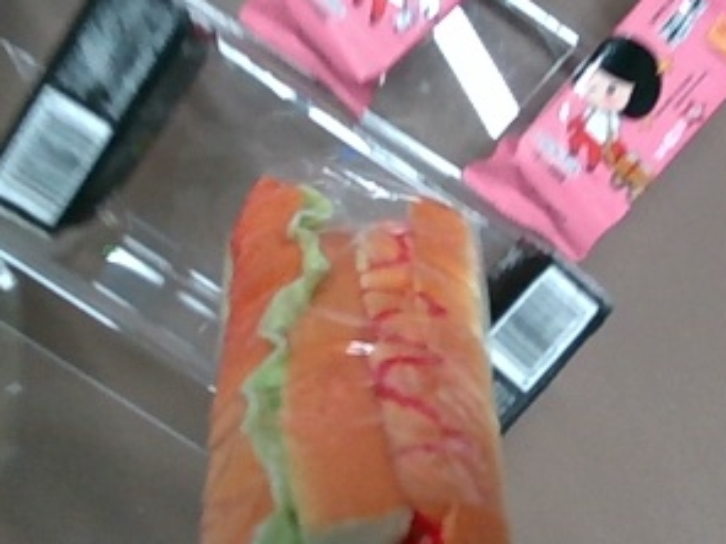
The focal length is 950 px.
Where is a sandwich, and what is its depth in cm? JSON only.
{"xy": [349, 408], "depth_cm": 12.5}
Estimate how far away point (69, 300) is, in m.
0.390
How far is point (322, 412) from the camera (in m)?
0.125
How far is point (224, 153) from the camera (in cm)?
39.3
